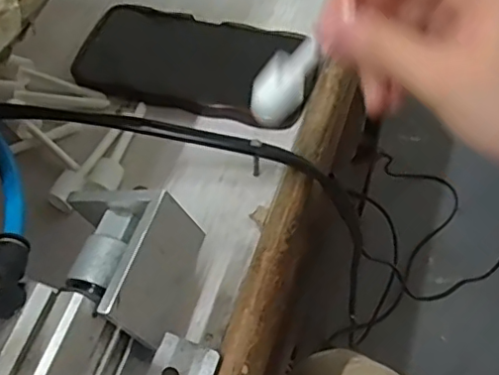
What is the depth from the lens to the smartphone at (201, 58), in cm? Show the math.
Edge pixels: (101, 17), (292, 52)
Actual size across the view: about 13.8 cm
Size in pixels = sqrt((292 - 101)^2 + (52 - 17)^2) = 194 px
Focal length: about 570 px
Distance = focal length * actual size / size in pixels = 570 * 13.8 / 194 = 40.5 cm
